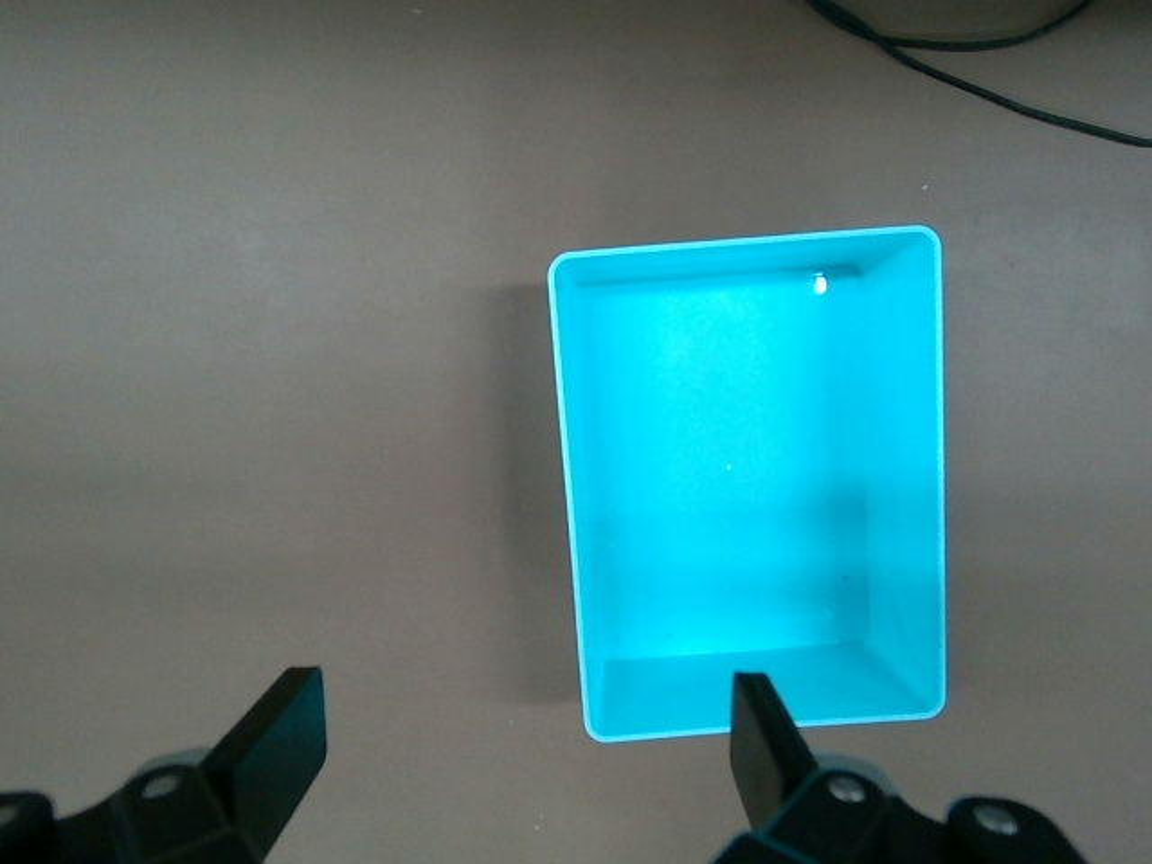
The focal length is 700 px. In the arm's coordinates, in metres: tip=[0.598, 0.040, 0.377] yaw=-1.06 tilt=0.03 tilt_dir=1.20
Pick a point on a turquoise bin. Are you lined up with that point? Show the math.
Turquoise bin: at (749, 386)
Going straight down, the gripper lands at: (567, 492)
Error right in the picture: about 0.135 m
Error up in the picture: about 0.061 m
Picture right, in the arm's axes = (cos(yaw), sin(yaw)) = (cos(-1.06), sin(-1.06)) = (0.489, -0.872)
Picture up, in the arm's axes = (-sin(yaw), cos(yaw)) = (0.872, 0.489)
Move = error right * picture right + error up * picture up = 0.135 * (0.489, -0.872) + 0.061 * (0.872, 0.489) = (0.119, -0.088) m
New position = tip + move = (0.598, 0.040) + (0.119, -0.088) = (0.717, -0.048) m
Distance to move = sqrt(0.119^2 + (-0.088)^2) = 0.148 m
Lined up (within 0.02 m)? 0.148 >= 0.02, so no
